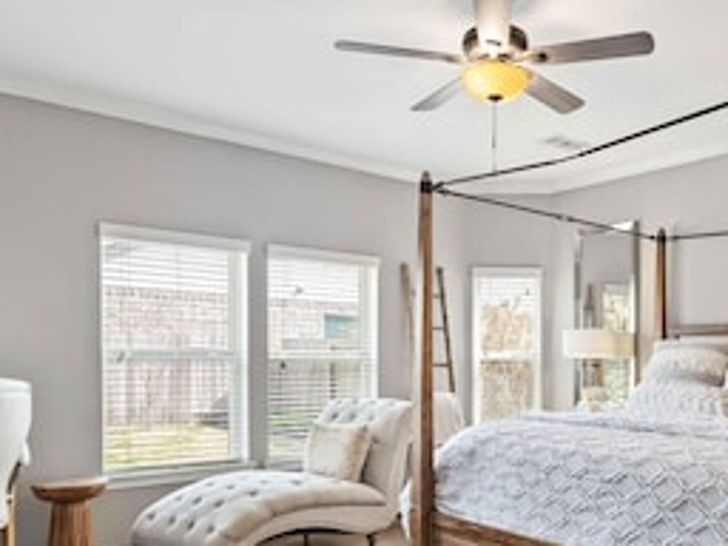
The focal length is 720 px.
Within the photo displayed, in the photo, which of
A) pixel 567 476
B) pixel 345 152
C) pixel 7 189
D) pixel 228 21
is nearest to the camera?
pixel 567 476

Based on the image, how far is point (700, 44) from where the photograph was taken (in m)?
3.43

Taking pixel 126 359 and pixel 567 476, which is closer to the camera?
pixel 567 476

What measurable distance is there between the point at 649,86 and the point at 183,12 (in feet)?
7.94

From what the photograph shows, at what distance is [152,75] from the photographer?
439 centimetres

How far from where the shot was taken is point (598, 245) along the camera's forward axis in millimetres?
5689

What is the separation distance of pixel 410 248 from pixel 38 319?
270 centimetres

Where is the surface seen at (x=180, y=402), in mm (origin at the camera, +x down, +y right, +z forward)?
(889, -1159, 5007)

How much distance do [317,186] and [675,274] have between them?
9.00 feet

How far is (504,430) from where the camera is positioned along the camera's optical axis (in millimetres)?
3408

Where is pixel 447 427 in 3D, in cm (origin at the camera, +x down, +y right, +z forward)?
(106, 59, 478)

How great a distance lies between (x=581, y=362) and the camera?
18.8 ft

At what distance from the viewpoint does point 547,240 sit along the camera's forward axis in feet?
20.3

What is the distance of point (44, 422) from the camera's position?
4.51 meters

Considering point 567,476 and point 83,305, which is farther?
point 83,305

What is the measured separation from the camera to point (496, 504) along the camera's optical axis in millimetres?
3156

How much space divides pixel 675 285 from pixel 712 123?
46.2 inches

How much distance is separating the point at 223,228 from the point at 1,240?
4.15 ft

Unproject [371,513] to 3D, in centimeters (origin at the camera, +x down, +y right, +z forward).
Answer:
(149, 6, 434)

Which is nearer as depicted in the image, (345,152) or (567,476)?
(567,476)

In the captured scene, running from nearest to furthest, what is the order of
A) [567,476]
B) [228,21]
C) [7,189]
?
[567,476] < [228,21] < [7,189]

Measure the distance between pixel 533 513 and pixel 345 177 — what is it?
3431 millimetres

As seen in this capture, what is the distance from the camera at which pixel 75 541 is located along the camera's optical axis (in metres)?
4.06
